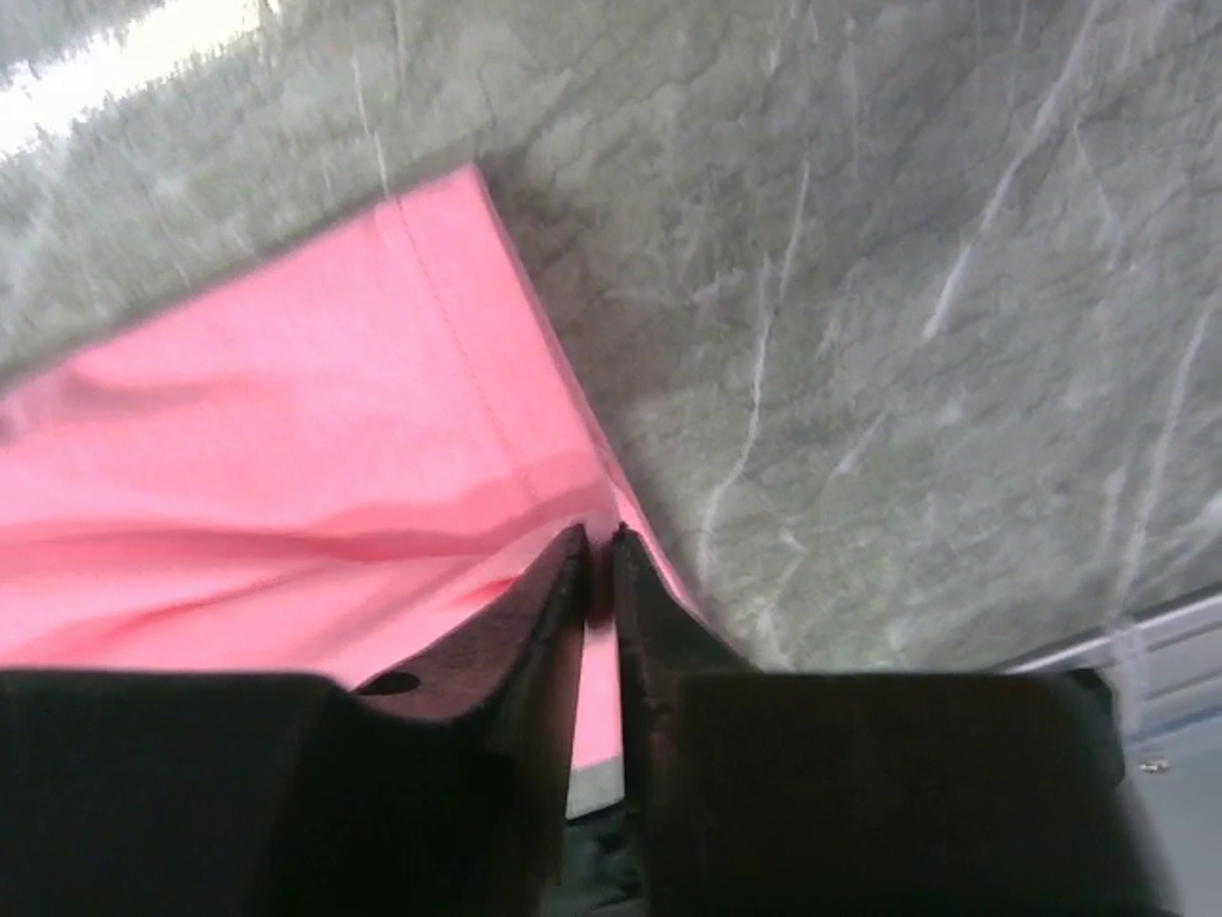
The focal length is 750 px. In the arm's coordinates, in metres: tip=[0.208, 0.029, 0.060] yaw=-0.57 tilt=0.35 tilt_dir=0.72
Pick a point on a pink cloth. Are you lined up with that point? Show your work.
Pink cloth: pixel (302, 469)
Spot straight below the gripper: (589, 438)
Gap right in the image: about -0.069 m
Gap up in the image: about -0.002 m
Image right, in the arm's axes = (cos(yaw), sin(yaw)) = (cos(-0.57), sin(-0.57)) = (0.842, -0.540)
Image up, in the arm's axes = (-sin(yaw), cos(yaw)) = (0.540, 0.842)
Move = gap right * image right + gap up * image up = -0.069 * (0.842, -0.540) + (-0.002) * (0.540, 0.842) = (-0.059, 0.036) m
New position = tip + move = (0.208, 0.029) + (-0.059, 0.036) = (0.149, 0.065) m
Length of the move = sqrt((-0.059)^2 + 0.036^2) = 0.069 m
Lined up (within 0.02 m)? 0.069 >= 0.02, so no
